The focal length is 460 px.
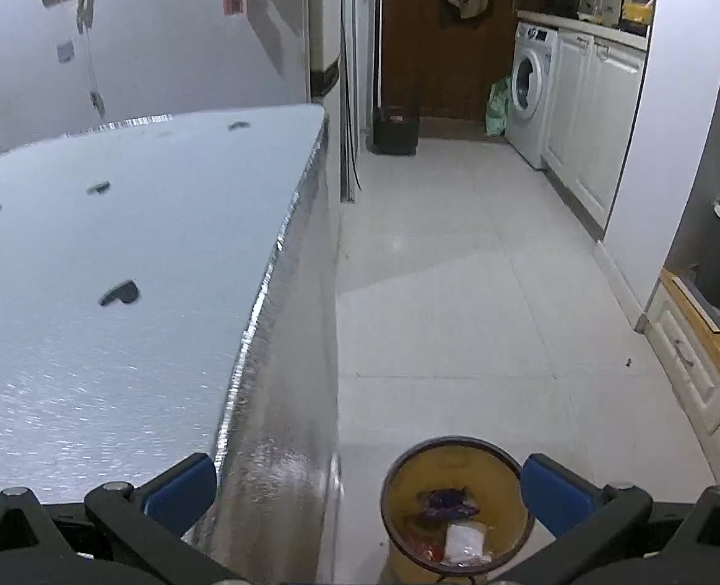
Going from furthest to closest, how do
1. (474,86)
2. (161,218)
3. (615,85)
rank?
(474,86) > (615,85) > (161,218)

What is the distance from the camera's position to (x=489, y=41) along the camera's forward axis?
2.737 m

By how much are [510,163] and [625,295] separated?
4.380ft

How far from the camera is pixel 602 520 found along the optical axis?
0.072 metres

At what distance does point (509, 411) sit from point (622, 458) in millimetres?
328

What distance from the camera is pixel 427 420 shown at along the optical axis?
1093 millimetres

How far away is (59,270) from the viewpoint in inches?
10.97

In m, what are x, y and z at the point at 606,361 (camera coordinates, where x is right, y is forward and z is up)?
(0.749, 1.254, -0.194)

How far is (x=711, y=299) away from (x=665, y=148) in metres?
0.491

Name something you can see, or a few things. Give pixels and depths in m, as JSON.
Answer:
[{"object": "floor bin", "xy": [455, 502], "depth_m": 0.774}]

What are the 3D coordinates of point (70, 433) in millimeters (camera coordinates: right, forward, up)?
(-129, 169, -58)

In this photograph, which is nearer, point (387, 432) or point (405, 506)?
point (405, 506)

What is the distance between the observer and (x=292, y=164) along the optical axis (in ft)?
1.329

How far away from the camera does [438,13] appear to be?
2.639 m

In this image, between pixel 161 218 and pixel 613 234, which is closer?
pixel 161 218

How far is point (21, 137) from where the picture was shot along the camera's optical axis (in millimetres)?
1081

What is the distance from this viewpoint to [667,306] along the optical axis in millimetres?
1196

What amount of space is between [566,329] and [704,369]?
1.570ft
